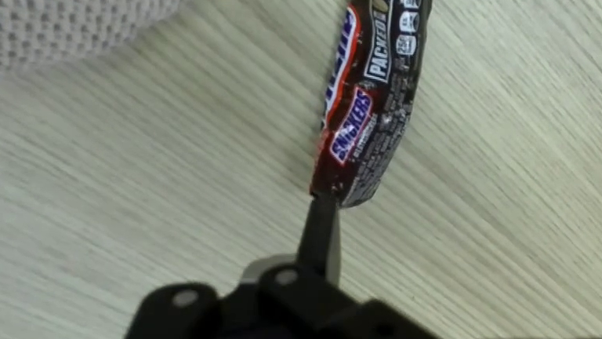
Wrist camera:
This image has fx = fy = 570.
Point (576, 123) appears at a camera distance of 265 mm.
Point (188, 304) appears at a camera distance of 108 mm.
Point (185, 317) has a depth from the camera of 104 mm.
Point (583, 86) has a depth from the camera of 258 mm.
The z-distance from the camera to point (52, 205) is 252 mm.
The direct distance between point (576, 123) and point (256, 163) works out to 155 mm.
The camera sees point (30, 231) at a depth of 255 mm.
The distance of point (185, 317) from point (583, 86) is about 228 mm.
